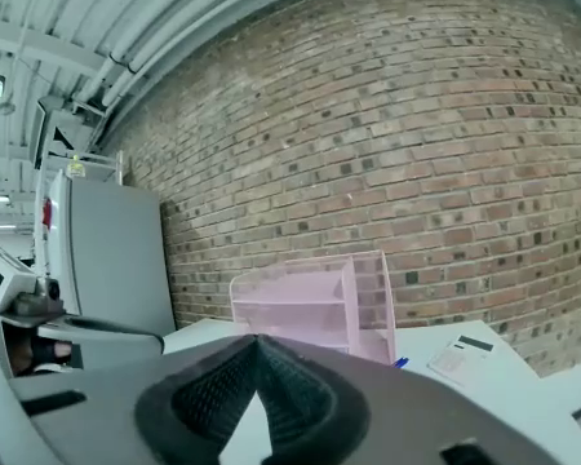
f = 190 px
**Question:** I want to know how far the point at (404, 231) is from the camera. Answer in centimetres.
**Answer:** ~62.7cm

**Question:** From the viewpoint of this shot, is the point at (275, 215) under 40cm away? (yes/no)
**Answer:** No

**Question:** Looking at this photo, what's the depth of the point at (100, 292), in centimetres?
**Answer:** ~56.7cm

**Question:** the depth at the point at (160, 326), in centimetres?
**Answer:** ~82.7cm

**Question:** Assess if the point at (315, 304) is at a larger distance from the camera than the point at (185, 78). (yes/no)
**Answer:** No

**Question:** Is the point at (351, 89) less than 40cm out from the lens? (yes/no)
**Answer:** No

